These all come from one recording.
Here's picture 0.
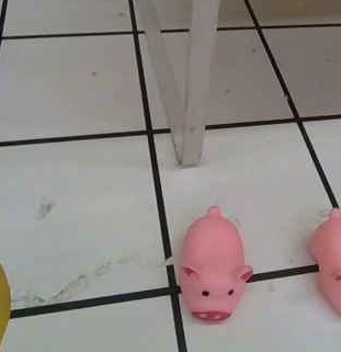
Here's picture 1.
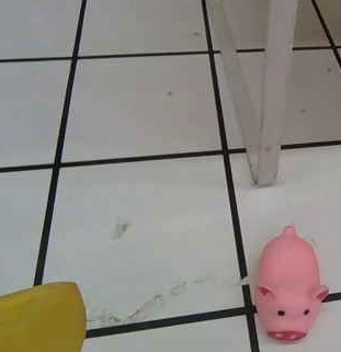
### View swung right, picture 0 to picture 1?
No

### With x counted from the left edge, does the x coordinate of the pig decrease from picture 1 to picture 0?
Yes

